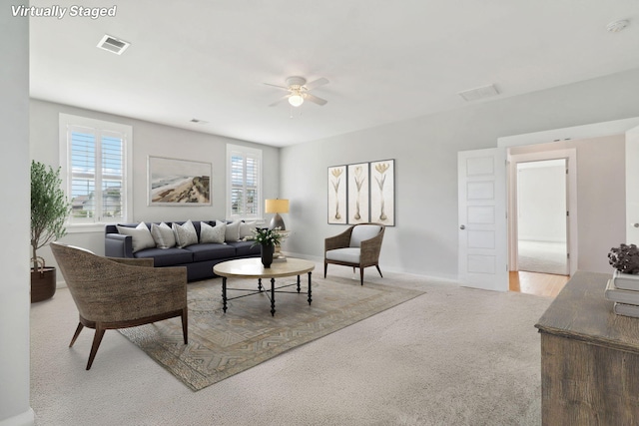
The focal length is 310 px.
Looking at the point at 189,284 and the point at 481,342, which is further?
the point at 189,284

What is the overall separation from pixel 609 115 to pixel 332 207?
175 inches

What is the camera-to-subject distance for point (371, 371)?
2.20 meters

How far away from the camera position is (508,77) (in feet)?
12.2

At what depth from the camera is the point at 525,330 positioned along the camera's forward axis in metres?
2.92

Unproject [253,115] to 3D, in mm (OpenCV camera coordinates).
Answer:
(-1088, -1603, 5160)

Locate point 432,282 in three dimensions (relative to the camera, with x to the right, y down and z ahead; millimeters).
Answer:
(1747, 1077, 4855)

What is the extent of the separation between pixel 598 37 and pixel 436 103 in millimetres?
1939

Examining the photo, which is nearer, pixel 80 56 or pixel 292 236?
pixel 80 56

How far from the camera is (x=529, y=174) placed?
33.7 feet

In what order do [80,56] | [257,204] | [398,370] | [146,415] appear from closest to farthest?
1. [146,415]
2. [398,370]
3. [80,56]
4. [257,204]

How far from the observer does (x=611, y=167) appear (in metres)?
4.90

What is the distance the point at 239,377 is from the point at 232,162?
17.6 ft

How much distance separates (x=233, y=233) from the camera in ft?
19.2

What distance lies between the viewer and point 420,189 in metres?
5.35

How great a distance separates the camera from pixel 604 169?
4969 mm

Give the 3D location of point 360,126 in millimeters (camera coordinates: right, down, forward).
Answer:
(774, -1624, 5887)

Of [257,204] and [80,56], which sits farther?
[257,204]

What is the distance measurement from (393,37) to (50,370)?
377 centimetres

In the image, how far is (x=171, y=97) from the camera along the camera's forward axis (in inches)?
171

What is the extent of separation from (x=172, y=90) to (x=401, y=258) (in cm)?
441

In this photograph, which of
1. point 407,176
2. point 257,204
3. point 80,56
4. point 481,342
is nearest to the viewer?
point 481,342

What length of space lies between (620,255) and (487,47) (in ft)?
8.45
